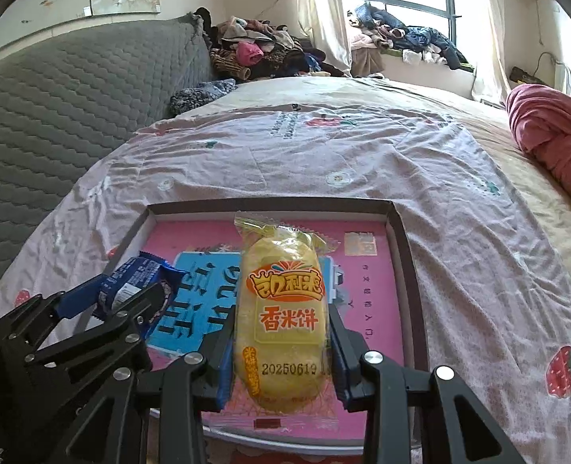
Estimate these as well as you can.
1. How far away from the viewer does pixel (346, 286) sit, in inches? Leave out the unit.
8.1
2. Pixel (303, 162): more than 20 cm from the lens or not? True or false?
True
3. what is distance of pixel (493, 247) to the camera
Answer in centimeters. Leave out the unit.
20.7
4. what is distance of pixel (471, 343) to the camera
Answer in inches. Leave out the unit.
5.7
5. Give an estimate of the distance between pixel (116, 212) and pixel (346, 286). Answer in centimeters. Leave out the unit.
37.1
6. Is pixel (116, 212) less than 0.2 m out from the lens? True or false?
False
